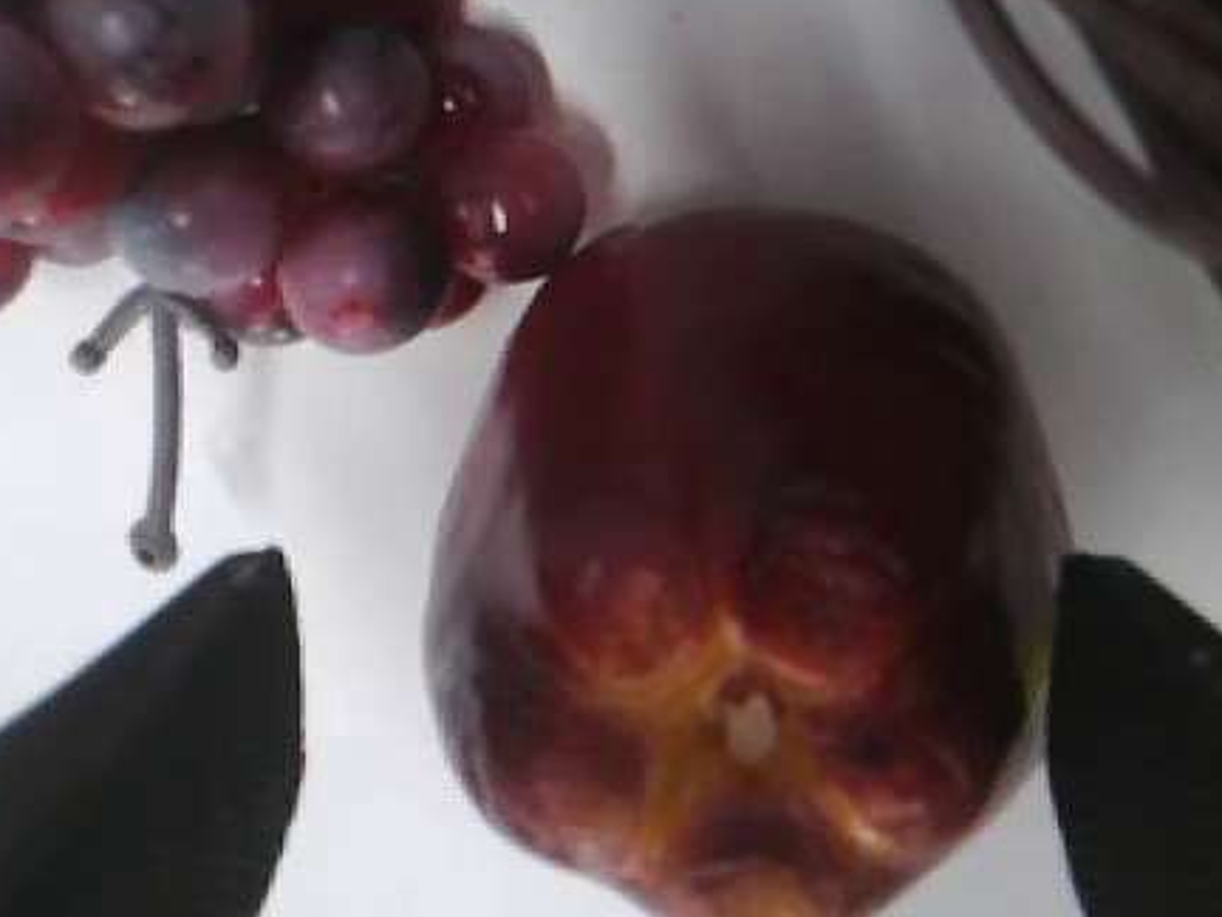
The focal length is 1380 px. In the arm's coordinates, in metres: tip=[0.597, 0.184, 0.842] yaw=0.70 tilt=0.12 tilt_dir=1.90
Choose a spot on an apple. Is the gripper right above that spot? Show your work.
Apple: at (745, 567)
Spot straight below the gripper: (678, 664)
Offset right in the picture ≈ 0.005 m
Offset up in the picture ≈ 0.013 m
Picture right, in the arm's axes = (cos(yaw), sin(yaw)) = (cos(0.70), sin(0.70)) = (0.765, 0.644)
Picture up, in the arm's axes = (-sin(yaw), cos(yaw)) = (-0.644, 0.765)
Move = offset right × picture right + offset up × picture up = 0.005 × (0.765, 0.644) + 0.013 × (-0.644, 0.765) = (-0.005, 0.013) m
New position = tip + move = (0.597, 0.184) + (-0.005, 0.013) = (0.592, 0.197) m
Distance to move = √((-0.005)² + 0.013²) = 0.014 m
Lined up (within 0.02 m)? 0.014 < 0.02, so yes
